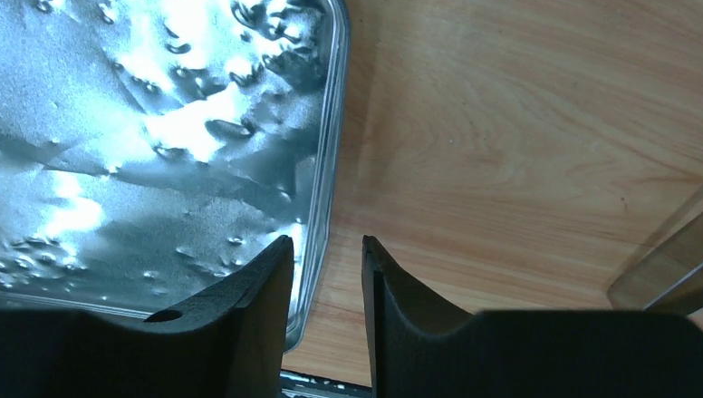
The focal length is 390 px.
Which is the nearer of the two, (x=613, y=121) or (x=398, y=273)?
(x=398, y=273)

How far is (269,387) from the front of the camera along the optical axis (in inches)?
3.99

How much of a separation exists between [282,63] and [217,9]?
0.025m

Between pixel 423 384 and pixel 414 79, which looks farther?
pixel 414 79

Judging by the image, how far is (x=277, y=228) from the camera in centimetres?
17.1

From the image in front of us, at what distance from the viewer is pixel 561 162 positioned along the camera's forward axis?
0.151 metres

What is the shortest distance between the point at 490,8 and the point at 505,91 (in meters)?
0.028

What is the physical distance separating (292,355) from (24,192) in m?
0.157

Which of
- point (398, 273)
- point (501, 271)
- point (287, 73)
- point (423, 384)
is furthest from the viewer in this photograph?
point (501, 271)

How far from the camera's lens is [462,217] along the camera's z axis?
0.167 meters

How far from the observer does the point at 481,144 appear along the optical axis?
0.147m

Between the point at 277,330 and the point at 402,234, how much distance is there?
3.10 inches

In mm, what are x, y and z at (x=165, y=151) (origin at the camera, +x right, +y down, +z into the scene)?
(-73, -18, 150)

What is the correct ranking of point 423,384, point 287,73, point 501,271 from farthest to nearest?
point 501,271 → point 287,73 → point 423,384

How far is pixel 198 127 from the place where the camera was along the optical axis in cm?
14.4

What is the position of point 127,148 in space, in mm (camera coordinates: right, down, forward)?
(-88, -20, 150)

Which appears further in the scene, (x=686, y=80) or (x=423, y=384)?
(x=686, y=80)

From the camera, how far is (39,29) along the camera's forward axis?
12.4cm

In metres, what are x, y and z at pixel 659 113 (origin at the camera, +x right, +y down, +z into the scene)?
(0.109, -0.030, 0.139)

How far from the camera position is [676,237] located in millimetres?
171

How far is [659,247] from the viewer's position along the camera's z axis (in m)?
0.174

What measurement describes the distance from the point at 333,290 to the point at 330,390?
9.5 centimetres
